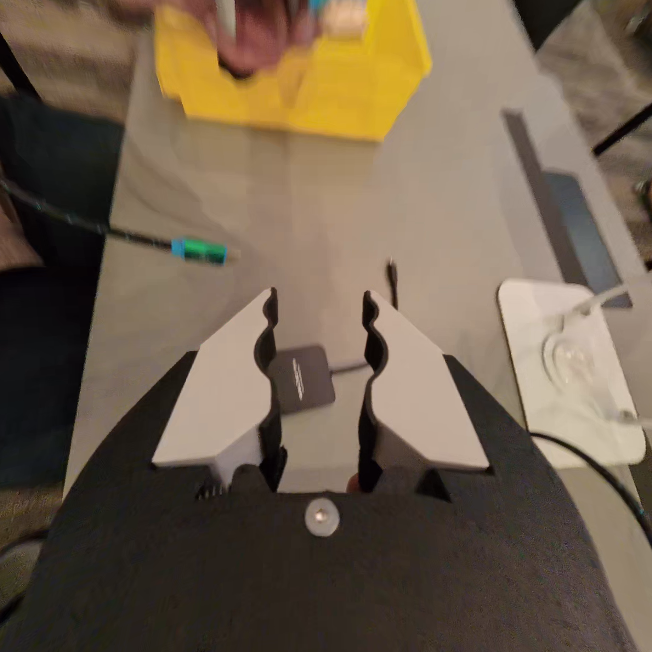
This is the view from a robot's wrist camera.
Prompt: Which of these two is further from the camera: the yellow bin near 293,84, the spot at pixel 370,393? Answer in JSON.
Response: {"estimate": "yellow bin near 293,84"}

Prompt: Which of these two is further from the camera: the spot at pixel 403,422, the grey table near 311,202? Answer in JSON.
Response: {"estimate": "grey table near 311,202"}

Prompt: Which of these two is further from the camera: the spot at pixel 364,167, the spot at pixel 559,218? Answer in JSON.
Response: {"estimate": "spot at pixel 559,218"}

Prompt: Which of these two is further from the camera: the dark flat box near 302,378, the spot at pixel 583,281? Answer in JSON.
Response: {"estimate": "spot at pixel 583,281"}

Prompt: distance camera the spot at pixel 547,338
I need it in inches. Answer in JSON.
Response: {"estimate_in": 14.5}

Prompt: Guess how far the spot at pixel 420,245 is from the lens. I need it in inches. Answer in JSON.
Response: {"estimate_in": 14.7}

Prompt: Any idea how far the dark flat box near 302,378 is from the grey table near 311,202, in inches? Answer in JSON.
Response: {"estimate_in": 8.7}

